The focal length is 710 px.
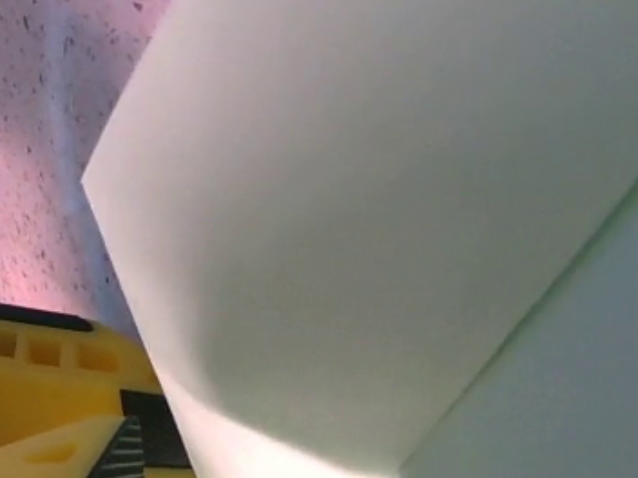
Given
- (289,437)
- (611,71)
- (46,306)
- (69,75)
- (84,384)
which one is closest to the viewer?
(611,71)

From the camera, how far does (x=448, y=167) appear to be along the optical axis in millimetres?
71

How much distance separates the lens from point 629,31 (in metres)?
0.06

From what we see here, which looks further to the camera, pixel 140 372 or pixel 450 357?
pixel 140 372

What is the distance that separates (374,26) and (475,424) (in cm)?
4.4

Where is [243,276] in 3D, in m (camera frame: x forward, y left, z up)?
(0.092, 0.010, -0.005)

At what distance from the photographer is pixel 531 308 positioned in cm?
7.4

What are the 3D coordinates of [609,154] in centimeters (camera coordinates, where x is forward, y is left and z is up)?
(6.5, -2.6, 0.8)

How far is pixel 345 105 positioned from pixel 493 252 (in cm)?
2.1

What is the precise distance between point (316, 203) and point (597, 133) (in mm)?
30

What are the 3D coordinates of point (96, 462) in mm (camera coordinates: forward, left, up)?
(75, 23, -24)

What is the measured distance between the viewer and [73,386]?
0.15 meters

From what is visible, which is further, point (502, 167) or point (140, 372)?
point (140, 372)

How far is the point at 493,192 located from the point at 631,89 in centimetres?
1.5

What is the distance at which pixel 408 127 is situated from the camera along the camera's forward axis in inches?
2.82

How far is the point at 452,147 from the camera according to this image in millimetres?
70

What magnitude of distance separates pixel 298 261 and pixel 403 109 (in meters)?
0.02

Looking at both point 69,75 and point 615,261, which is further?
point 69,75

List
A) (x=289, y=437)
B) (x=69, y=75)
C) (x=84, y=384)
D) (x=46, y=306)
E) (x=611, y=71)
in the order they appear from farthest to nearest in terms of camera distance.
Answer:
(x=46, y=306) > (x=69, y=75) > (x=84, y=384) > (x=289, y=437) > (x=611, y=71)

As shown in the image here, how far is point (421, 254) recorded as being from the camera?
3.01 inches

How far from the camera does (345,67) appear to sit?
7.3 centimetres

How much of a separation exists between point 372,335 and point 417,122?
0.087 feet

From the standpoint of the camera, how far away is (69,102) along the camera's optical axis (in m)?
0.18
